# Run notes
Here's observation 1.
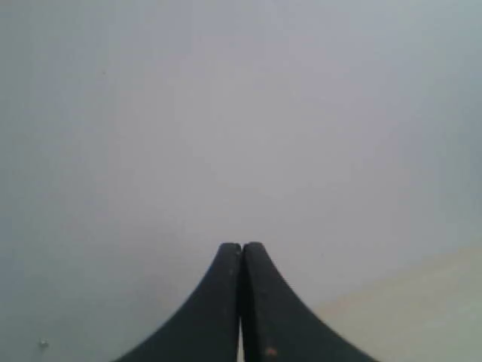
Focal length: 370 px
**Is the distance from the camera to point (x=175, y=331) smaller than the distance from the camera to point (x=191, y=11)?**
Yes.

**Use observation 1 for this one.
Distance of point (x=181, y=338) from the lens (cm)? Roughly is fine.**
About 7 centimetres.

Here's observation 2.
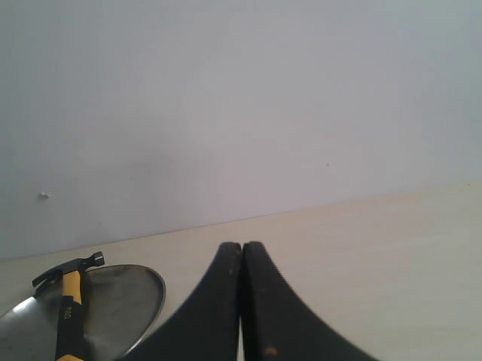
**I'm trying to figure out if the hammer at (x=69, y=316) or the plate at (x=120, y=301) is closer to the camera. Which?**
The hammer.

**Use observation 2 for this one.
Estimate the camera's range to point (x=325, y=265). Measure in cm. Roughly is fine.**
About 53 centimetres.

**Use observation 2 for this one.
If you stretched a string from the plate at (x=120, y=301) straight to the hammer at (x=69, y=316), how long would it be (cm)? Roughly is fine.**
About 8 centimetres.

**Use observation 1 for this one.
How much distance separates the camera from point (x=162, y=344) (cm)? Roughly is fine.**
About 7 centimetres.

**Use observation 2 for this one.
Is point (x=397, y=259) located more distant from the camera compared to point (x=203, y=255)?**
No.

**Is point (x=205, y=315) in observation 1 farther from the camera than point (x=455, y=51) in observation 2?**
No.

